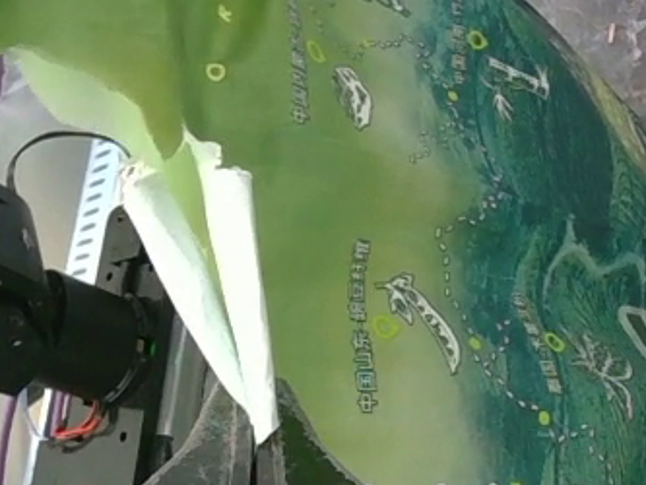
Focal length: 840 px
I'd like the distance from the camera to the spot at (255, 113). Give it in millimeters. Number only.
168
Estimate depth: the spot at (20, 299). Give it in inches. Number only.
15.2
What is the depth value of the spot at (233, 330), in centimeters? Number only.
12.9
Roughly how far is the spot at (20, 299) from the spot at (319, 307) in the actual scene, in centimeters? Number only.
26.3
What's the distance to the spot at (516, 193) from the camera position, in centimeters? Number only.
20.5
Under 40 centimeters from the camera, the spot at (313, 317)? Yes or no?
yes
